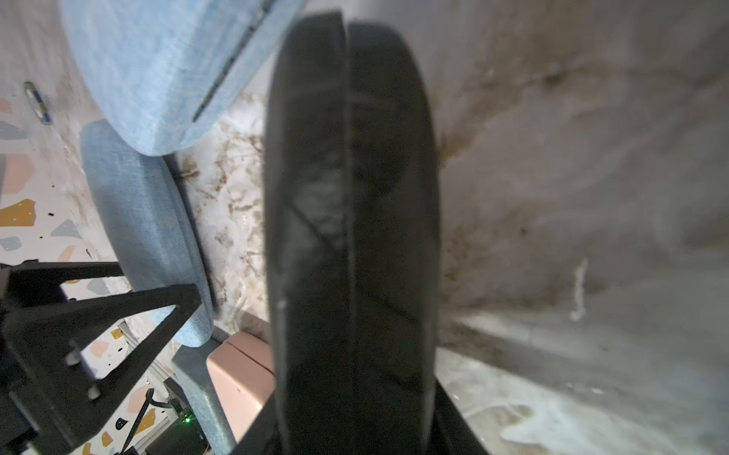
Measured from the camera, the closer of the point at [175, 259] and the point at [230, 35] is the point at [230, 35].
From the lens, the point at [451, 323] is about 9.4 cm away.
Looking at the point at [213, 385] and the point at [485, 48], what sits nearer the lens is the point at [485, 48].
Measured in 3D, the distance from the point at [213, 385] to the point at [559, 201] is 23.8 cm.
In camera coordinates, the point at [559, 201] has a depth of 6.4 cm.
